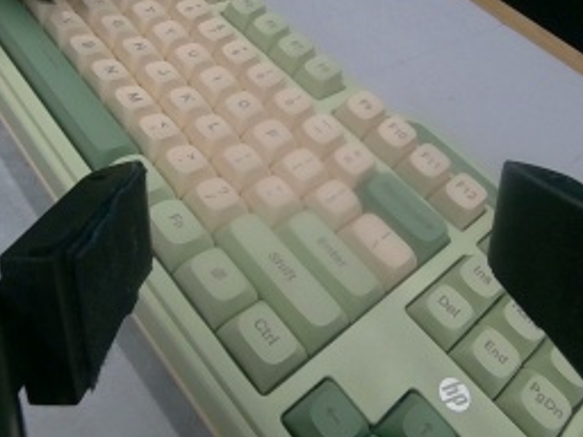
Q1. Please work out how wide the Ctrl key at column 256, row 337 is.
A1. 1.7 cm

